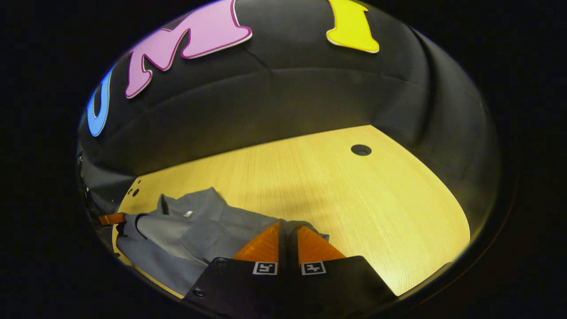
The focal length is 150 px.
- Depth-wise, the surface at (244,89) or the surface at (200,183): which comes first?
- The surface at (244,89).
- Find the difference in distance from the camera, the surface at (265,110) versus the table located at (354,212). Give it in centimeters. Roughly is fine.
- 14 centimeters.
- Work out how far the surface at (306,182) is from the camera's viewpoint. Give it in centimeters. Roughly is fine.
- 26 centimeters.
